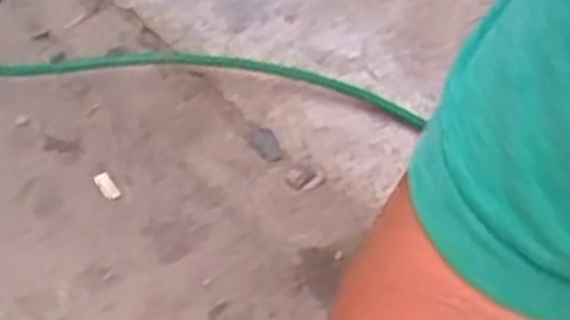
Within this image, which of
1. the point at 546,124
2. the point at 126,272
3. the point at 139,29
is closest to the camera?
the point at 546,124

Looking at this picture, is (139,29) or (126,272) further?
(139,29)

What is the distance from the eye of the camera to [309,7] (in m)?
0.83

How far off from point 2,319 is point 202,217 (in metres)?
0.17

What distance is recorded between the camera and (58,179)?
0.79 metres

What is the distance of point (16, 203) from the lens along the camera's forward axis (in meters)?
0.77

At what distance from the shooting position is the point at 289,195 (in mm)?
778

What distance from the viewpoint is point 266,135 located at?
0.81 m

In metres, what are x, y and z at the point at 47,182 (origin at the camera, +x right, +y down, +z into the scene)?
(-0.190, 0.018, 0.784)

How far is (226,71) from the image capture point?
817mm

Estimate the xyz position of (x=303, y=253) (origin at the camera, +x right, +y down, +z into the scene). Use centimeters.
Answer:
(1.4, 7.0, 75.1)

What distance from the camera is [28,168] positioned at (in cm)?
79.1

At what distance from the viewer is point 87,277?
29.06 inches

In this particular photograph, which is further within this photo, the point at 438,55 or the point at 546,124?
the point at 438,55

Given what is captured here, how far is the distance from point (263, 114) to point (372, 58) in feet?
0.33

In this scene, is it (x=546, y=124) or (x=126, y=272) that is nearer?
(x=546, y=124)

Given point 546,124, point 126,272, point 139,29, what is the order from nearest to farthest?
1. point 546,124
2. point 126,272
3. point 139,29

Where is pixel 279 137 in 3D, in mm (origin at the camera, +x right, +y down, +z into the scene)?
(-5, -18, 803)

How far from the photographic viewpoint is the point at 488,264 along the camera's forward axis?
0.25 m

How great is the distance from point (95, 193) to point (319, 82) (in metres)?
0.20

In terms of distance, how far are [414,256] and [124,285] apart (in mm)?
496

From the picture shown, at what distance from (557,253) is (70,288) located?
0.54 m

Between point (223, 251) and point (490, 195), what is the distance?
1.702 feet
